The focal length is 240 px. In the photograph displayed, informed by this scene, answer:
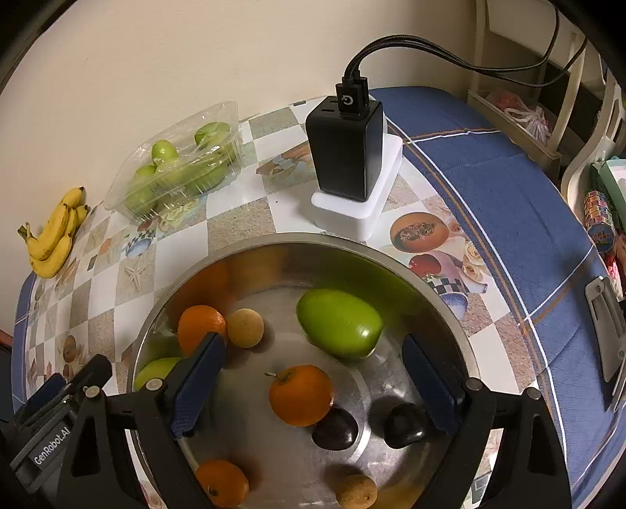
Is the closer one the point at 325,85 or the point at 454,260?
the point at 454,260

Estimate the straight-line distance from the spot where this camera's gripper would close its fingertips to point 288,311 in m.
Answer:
0.041

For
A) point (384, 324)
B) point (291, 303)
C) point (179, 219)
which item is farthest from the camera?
point (179, 219)

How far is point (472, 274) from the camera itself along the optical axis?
156 mm

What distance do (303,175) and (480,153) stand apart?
221mm

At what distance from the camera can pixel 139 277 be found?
20.6 centimetres

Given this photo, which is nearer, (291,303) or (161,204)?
(291,303)

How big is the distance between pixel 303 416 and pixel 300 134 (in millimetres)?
291

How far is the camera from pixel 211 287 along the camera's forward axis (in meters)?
0.164

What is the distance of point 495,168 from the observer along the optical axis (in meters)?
0.202

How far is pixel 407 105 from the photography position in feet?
0.912

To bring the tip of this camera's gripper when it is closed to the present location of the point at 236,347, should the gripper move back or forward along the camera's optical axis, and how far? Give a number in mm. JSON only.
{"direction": "forward", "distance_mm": 32}

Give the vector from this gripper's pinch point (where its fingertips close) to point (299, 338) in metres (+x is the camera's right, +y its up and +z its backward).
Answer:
(-0.009, -0.010, -0.029)

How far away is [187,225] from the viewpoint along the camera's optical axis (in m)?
0.225

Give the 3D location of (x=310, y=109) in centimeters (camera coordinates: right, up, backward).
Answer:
(-0.2, 23.2, -29.2)

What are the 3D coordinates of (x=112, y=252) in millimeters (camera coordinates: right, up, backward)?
(-264, 23, -235)

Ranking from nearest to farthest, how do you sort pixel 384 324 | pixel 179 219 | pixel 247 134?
pixel 384 324
pixel 179 219
pixel 247 134

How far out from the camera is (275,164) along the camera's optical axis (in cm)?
24.3

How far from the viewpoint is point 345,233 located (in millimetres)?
184

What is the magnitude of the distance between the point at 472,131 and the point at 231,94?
1.160ft

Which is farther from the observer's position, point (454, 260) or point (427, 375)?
point (454, 260)

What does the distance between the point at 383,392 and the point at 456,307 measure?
0.257 feet

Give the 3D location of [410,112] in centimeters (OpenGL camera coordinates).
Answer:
(14.0, 22.4, -26.8)

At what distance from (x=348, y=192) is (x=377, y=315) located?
86 millimetres

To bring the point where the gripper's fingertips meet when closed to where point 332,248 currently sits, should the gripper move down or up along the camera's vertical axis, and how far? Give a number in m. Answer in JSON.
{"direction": "up", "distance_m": 0.050}

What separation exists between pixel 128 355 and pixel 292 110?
1.226 feet

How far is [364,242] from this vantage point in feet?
0.608
